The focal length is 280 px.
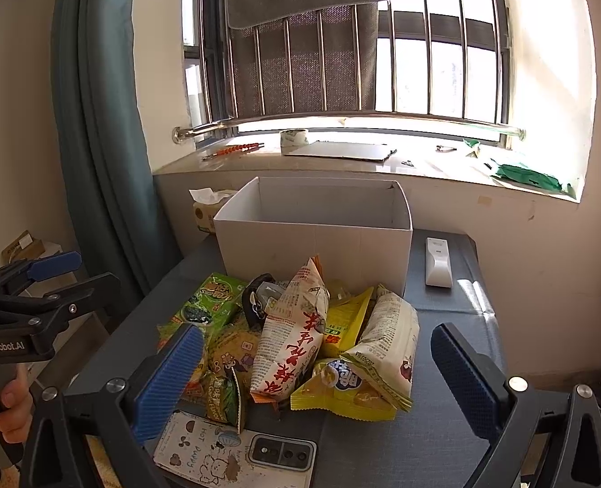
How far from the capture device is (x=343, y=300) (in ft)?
1.215

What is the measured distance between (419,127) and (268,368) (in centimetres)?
104.9

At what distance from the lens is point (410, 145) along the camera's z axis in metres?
0.795

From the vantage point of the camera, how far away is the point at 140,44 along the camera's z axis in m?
0.595

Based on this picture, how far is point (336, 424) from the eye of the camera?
23.8cm

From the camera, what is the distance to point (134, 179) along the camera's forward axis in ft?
2.126

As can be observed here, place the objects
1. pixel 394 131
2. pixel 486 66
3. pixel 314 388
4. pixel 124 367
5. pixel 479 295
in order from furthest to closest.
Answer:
pixel 394 131 > pixel 486 66 > pixel 479 295 > pixel 124 367 > pixel 314 388

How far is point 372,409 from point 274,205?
18.14 inches

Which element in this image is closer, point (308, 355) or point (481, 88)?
point (308, 355)

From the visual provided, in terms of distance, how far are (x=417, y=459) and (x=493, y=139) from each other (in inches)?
44.73

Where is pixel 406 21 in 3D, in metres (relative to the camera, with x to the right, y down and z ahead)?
(0.351, -0.772, 0.666)

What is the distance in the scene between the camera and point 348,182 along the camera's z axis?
521 mm

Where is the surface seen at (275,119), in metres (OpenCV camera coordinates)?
(-0.103, -0.487, 1.007)

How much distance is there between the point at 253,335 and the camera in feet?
1.004

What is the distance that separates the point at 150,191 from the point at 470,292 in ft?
2.691

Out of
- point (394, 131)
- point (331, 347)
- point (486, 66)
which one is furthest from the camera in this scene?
point (394, 131)

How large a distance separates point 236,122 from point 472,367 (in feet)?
3.852

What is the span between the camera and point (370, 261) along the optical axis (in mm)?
365

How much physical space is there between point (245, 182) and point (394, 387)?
22.97 inches

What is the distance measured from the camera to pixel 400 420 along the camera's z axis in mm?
231

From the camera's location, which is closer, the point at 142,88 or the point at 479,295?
the point at 479,295

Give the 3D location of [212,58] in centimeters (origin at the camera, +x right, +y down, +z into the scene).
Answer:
(-40.3, -82.3, 98.1)

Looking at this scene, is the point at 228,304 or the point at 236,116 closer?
the point at 228,304
